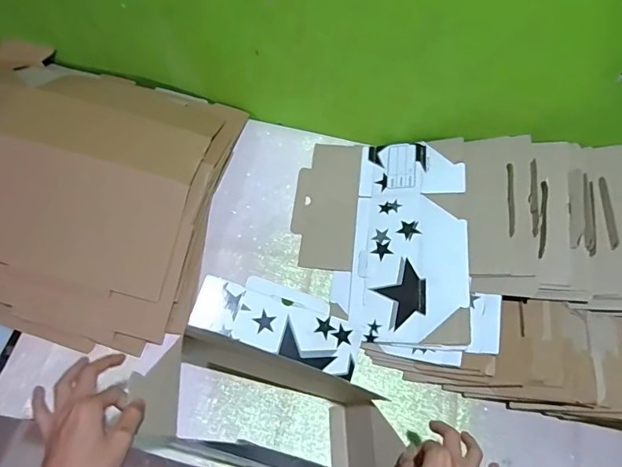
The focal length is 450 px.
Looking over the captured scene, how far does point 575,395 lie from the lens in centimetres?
61.8

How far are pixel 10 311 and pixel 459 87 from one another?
2.665ft

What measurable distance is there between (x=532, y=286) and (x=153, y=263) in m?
0.58

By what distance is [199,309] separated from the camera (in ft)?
2.20

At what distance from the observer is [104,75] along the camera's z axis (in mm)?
922

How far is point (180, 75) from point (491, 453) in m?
0.83

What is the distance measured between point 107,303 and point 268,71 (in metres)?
0.48

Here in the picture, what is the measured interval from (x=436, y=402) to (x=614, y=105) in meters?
0.54

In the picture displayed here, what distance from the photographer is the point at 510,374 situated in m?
0.65

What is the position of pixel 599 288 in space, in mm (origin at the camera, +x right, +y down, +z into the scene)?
(427, 82, 661)

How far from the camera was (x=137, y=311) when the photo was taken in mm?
703

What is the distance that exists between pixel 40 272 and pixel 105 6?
18.09 inches

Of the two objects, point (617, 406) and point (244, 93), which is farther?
point (244, 93)

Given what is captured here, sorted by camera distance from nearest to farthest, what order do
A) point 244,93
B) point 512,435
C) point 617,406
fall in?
point 617,406
point 512,435
point 244,93

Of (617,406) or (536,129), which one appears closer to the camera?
(617,406)

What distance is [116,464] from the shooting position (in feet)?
1.32

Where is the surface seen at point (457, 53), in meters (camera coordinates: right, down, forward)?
(0.225, -0.277, 0.687)

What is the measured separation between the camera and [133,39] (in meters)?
0.80

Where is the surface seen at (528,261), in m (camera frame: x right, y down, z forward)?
(0.330, 0.042, 0.680)

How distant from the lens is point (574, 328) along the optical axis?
660 millimetres

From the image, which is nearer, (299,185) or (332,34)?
(332,34)

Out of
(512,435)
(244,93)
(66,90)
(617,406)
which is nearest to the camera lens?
(617,406)

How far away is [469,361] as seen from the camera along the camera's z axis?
0.66 m
